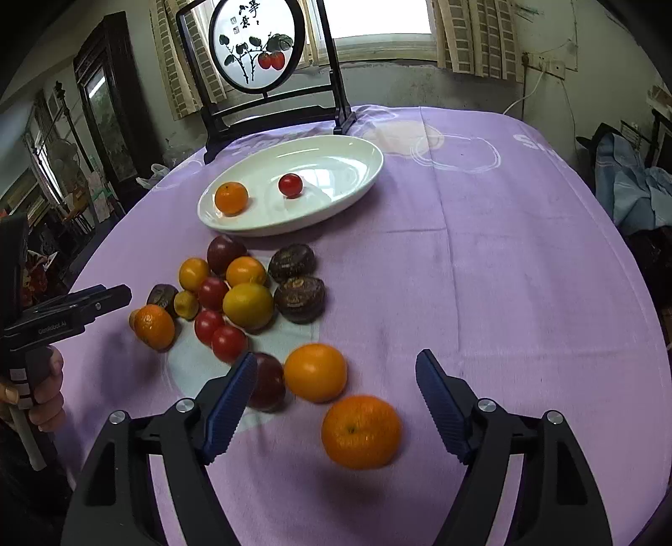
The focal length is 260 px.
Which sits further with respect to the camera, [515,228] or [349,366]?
[515,228]

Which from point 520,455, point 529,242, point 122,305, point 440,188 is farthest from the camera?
point 440,188

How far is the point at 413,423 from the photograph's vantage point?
138 mm

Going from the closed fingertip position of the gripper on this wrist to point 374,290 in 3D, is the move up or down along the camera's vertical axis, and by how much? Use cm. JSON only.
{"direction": "up", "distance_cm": 3.4}

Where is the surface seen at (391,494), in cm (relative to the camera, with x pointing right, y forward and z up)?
(3.1, 11.1, -11.9)

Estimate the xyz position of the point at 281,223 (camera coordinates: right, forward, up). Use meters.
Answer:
(-0.052, 0.230, 0.058)

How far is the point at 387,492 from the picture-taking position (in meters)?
0.112

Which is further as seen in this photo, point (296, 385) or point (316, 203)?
point (316, 203)

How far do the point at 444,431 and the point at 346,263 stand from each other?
6.87 inches

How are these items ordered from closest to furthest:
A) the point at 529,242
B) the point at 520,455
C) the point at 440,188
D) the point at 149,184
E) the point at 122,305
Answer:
the point at 520,455 → the point at 122,305 → the point at 529,242 → the point at 440,188 → the point at 149,184

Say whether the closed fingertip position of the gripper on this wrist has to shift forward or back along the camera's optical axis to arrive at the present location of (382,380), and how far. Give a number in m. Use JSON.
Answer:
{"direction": "forward", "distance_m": 0.031}

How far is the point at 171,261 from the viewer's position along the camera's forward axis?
11.37 inches

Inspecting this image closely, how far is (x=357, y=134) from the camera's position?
0.440m

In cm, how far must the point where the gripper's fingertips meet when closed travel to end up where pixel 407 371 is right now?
5.8

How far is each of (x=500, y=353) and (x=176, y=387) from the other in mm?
254

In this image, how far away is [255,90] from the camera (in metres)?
0.442

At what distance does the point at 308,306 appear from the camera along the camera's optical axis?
0.188 m

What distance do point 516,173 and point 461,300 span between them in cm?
25.2

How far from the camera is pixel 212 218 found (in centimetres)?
29.4

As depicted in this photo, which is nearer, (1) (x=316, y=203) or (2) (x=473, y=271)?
(2) (x=473, y=271)

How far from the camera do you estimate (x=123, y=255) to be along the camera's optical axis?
33.3 cm

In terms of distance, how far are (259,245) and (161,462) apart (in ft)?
0.770

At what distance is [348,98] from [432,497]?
124.5cm

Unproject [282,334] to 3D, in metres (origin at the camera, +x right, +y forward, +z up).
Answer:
(-0.044, 0.198, -0.037)

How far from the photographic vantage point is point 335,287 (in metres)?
0.218

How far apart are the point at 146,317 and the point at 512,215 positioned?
1.254 feet

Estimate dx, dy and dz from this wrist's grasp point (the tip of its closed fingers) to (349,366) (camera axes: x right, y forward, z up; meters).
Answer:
(0.007, 0.042, -0.018)
